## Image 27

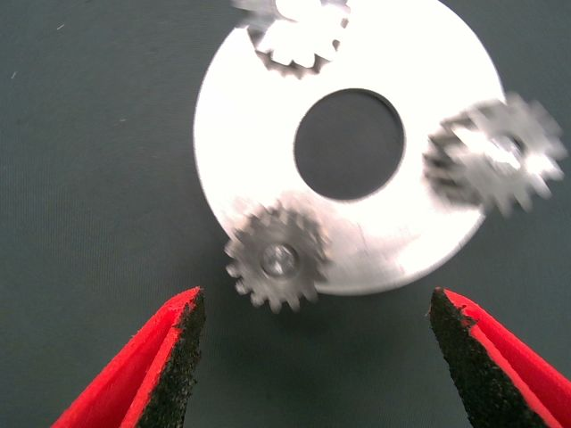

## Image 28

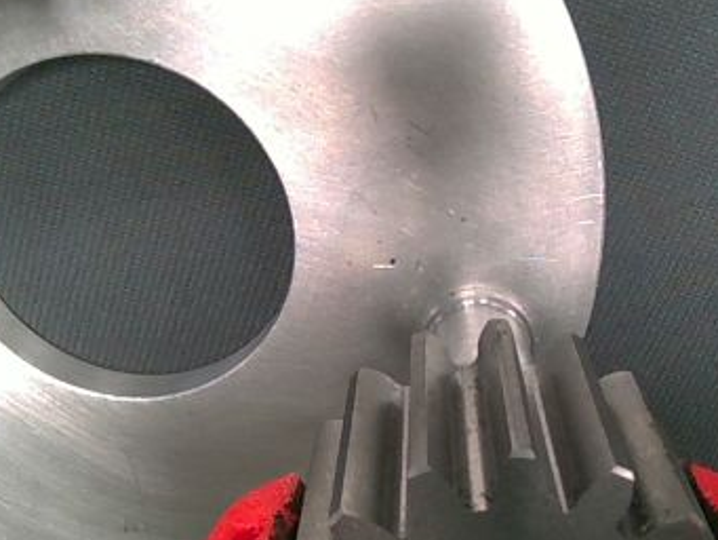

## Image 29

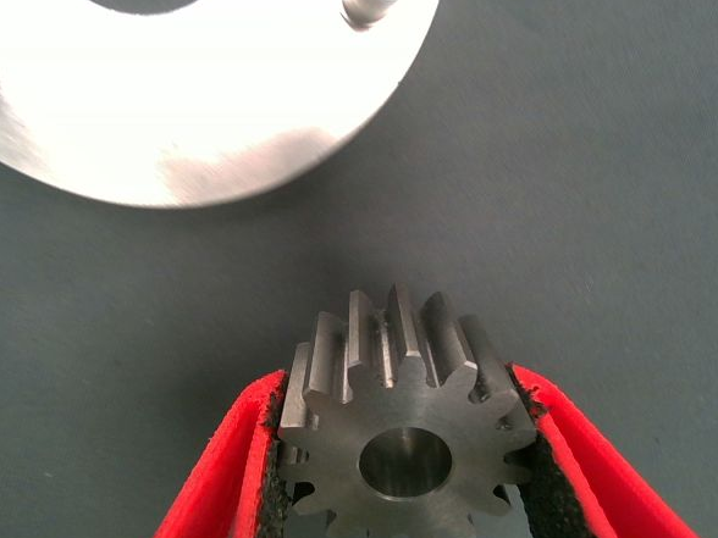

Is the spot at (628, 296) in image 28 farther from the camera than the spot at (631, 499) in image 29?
yes
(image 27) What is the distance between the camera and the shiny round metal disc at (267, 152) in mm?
148 millimetres
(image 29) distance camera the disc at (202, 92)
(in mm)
106 millimetres
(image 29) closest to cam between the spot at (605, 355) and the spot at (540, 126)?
the spot at (540, 126)
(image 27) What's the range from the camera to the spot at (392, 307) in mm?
167 millimetres
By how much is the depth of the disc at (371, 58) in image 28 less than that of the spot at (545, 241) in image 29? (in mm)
34 millimetres
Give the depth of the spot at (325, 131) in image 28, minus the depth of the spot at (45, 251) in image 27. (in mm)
-58 millimetres
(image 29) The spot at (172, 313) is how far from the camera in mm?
131 millimetres
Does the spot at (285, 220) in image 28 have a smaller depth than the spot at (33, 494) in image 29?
yes
